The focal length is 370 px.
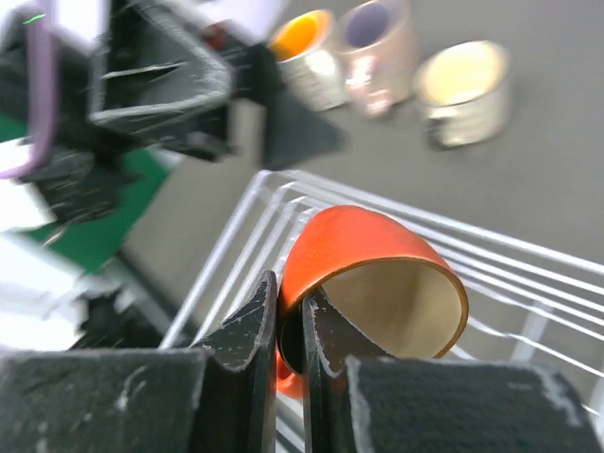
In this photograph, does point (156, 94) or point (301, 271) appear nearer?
point (301, 271)

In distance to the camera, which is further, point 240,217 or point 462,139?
point 240,217

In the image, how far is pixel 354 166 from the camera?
0.535 metres

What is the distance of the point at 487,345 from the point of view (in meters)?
0.369

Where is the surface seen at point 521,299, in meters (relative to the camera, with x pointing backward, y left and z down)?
(-0.371, -0.222, 0.071)

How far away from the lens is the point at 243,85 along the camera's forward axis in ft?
0.915

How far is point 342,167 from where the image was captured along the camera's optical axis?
1.792 feet

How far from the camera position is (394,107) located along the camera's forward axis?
541mm

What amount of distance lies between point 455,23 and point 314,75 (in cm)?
22.8

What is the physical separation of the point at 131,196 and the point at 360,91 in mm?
522

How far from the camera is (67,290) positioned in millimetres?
785

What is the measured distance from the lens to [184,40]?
0.176 meters

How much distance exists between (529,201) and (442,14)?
344mm

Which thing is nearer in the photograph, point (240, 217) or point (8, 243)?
point (240, 217)

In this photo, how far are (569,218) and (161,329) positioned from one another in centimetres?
57.8

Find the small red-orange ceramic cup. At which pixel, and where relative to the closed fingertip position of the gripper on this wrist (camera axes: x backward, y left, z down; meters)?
(377, 283), offset (-0.008, -0.036, 0.003)

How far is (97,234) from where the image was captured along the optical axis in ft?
2.380

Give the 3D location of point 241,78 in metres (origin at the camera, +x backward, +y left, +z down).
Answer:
(-0.278, 0.046, -0.114)
